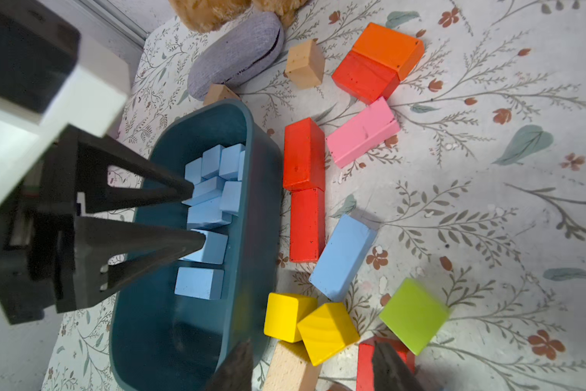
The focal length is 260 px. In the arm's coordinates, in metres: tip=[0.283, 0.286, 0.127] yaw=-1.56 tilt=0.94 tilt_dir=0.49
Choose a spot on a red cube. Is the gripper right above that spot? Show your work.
Red cube: at (363, 386)
Where the gripper would land: (397, 334)
Offset right in the picture ≈ -0.016 m
Offset up in the picture ≈ -0.027 m
Picture right, in the arm's axes = (cos(yaw), sin(yaw)) = (cos(-1.56), sin(-1.56)) = (0.011, -1.000)
Picture up, in the arm's axes = (-sin(yaw), cos(yaw)) = (1.000, 0.011)
Move = offset right · picture right + offset up · picture up = -0.016 · (0.011, -1.000) + (-0.027) · (1.000, 0.011) = (-0.027, 0.016) m
New position = tip + move = (0.283, 0.286) + (-0.027, 0.016) = (0.256, 0.302) m
Length of the move = √((-0.027)² + 0.016²) = 0.031 m
Lined up (within 0.02 m)? 0.031 ≥ 0.02, so no
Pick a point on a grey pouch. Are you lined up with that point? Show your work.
Grey pouch: at (237, 57)
Where the gripper would land: (397, 334)
Offset right in the picture ≈ -0.149 m
Offset up in the picture ≈ 0.281 m
Picture right, in the arm's axes = (cos(yaw), sin(yaw)) = (cos(-1.56), sin(-1.56)) = (0.011, -1.000)
Picture up, in the arm's axes = (-sin(yaw), cos(yaw)) = (1.000, 0.011)
Move = offset right · picture right + offset up · picture up = -0.149 · (0.011, -1.000) + 0.281 · (1.000, 0.011) = (0.279, 0.152) m
New position = tip + move = (0.283, 0.286) + (0.279, 0.152) = (0.562, 0.438) m
Length of the move = √(0.279² + 0.152²) = 0.318 m
Lined up (within 0.02 m)? 0.318 ≥ 0.02, so no
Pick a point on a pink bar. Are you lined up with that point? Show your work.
Pink bar: at (373, 126)
Where the gripper would land: (397, 334)
Offset right in the picture ≈ 0.001 m
Offset up in the picture ≈ 0.151 m
Picture right, in the arm's axes = (cos(yaw), sin(yaw)) = (cos(-1.56), sin(-1.56)) = (0.011, -1.000)
Picture up, in the arm's axes = (-sin(yaw), cos(yaw)) = (1.000, 0.011)
Move = offset right · picture right + offset up · picture up = 0.001 · (0.011, -1.000) + 0.151 · (1.000, 0.011) = (0.151, 0.001) m
New position = tip + move = (0.283, 0.286) + (0.151, 0.001) = (0.434, 0.287) m
Length of the move = √(0.151² + 0.001²) = 0.151 m
Lined up (within 0.02 m)? 0.151 ≥ 0.02, so no
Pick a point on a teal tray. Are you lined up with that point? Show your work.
Teal tray: at (173, 338)
Where the gripper would land: (397, 334)
Offset right in the picture ≈ -0.240 m
Offset up in the picture ≈ -0.014 m
Picture right, in the arm's axes = (cos(yaw), sin(yaw)) = (cos(-1.56), sin(-1.56)) = (0.011, -1.000)
Picture up, in the arm's axes = (-sin(yaw), cos(yaw)) = (1.000, 0.011)
Move = offset right · picture right + offset up · picture up = -0.240 · (0.011, -1.000) + (-0.014) · (1.000, 0.011) = (-0.017, 0.240) m
New position = tip + move = (0.283, 0.286) + (-0.017, 0.240) = (0.266, 0.526) m
Length of the move = √((-0.017)² + 0.240²) = 0.241 m
Lined up (within 0.02 m)? 0.241 ≥ 0.02, so no
